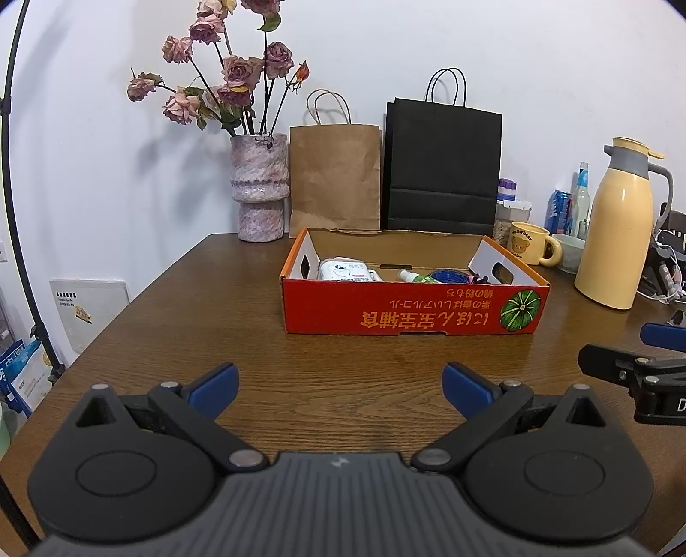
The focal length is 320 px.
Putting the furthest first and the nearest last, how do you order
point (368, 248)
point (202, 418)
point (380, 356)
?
point (368, 248) → point (380, 356) → point (202, 418)

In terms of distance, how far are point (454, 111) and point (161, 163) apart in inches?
29.12

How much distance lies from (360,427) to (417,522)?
21.7 centimetres

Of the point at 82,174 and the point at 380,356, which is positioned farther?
the point at 82,174

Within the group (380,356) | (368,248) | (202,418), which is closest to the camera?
(202,418)

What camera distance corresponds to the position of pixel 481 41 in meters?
0.586

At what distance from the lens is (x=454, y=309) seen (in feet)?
1.153

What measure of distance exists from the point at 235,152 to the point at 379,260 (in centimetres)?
38.1

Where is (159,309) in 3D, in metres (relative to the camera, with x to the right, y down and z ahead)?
(-0.262, 0.035, 0.408)

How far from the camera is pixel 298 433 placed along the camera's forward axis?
9.30 inches

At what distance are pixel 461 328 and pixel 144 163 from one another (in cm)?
86.3

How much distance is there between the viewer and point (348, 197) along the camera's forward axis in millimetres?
696

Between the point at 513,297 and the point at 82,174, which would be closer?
the point at 513,297

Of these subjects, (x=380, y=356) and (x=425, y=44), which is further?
(x=425, y=44)

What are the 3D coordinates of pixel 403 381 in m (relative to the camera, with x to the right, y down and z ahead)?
(0.060, 0.093, 0.296)

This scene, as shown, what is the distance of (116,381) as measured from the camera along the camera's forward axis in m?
0.264

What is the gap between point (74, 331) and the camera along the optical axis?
0.920m

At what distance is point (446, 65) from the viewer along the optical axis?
2.049 feet

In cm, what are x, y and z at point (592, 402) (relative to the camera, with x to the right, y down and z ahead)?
(7.7, 3.6, 7.1)

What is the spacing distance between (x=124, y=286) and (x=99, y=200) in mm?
289

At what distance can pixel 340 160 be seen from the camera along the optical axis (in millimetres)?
674

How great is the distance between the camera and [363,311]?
0.351 m

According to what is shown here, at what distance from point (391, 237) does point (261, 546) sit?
53.8 centimetres
